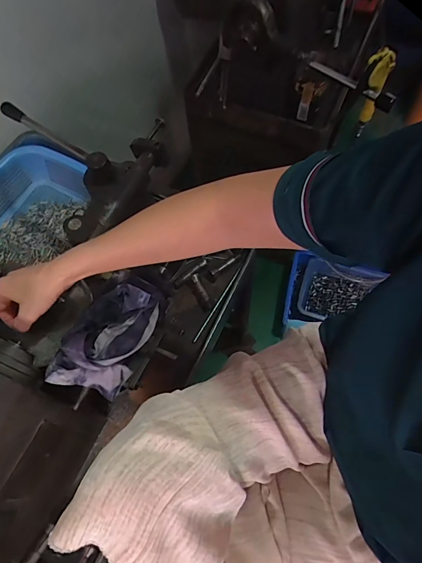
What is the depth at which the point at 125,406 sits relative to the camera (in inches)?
25.91

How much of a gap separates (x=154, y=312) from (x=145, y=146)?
266 mm

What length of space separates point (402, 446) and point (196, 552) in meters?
0.225

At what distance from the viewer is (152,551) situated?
1.145 feet

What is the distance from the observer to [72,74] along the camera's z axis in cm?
132.6

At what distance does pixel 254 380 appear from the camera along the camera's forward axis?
446 mm

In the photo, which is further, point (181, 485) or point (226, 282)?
point (226, 282)

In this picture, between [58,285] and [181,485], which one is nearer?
[181,485]

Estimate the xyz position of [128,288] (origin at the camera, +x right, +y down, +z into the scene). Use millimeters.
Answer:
(-105, 8, 471)

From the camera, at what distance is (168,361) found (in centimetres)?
68.2

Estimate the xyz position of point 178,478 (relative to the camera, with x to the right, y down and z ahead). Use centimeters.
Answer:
(-3.1, 18.4, 34.9)

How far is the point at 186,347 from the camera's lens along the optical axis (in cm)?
68.5

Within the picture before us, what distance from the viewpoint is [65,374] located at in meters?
0.459

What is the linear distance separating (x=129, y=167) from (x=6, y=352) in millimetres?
299

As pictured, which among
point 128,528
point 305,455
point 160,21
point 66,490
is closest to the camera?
point 128,528

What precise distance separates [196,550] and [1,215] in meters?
0.695

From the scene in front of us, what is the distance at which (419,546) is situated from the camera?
32.0cm

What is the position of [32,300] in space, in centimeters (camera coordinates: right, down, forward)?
(-20.6, 2.2, 43.0)

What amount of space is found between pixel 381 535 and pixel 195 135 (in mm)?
944

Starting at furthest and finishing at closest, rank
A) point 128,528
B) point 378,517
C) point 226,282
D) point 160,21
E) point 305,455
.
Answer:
point 160,21 > point 226,282 > point 305,455 > point 378,517 > point 128,528

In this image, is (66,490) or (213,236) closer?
(213,236)

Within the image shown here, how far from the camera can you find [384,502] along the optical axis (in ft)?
1.240

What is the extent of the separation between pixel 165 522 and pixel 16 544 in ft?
1.040
